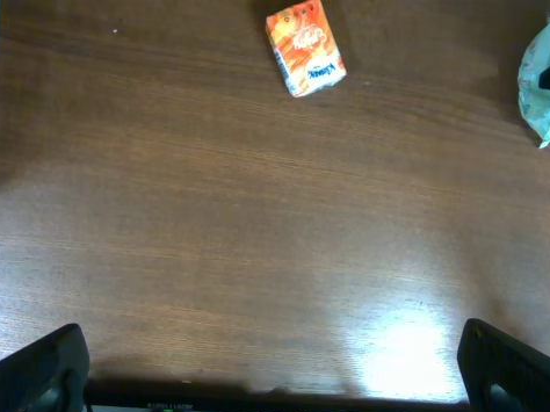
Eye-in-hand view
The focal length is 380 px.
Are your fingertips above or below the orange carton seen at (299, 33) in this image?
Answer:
The fingertips appear below the orange carton seen at (299, 33) in the image.
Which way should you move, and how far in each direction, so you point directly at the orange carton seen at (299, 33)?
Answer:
2.2 cm to the right and 6.6 cm up, roughly.
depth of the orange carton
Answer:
The depth is 34.0 cm.
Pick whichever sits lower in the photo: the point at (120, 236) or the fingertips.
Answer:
In the photo, the fingertips appear lower than the point at (120, 236).
